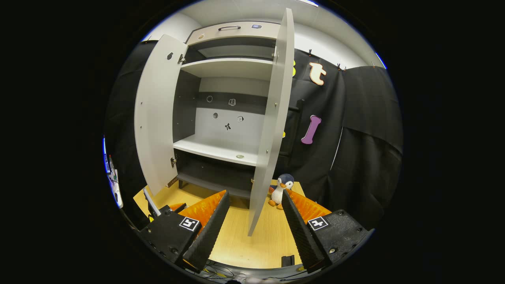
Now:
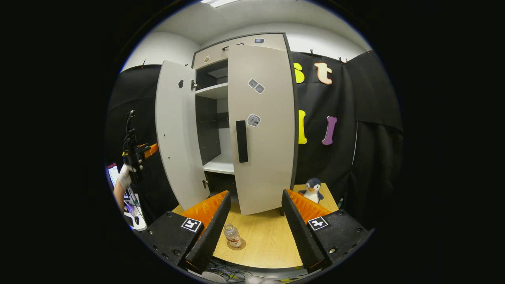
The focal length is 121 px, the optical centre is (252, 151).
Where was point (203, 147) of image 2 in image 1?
[177, 124]
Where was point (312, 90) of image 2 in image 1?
[301, 86]
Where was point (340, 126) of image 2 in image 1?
[323, 128]
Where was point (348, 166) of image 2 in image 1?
[325, 169]
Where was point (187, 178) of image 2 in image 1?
[157, 154]
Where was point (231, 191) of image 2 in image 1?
[197, 174]
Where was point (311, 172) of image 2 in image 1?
[284, 169]
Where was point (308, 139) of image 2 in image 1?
[287, 134]
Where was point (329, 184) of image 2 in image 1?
[304, 184]
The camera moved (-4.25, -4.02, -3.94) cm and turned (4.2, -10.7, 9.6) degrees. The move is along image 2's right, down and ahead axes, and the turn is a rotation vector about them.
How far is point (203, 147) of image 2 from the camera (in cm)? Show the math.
Match in image 1: (177, 124)
Lens distortion: too large to triangulate
Depth ≈ 68.7 cm
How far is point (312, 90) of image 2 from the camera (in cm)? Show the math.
Match in image 1: (301, 86)
Lens distortion: too large to triangulate
Depth ≈ 77.0 cm
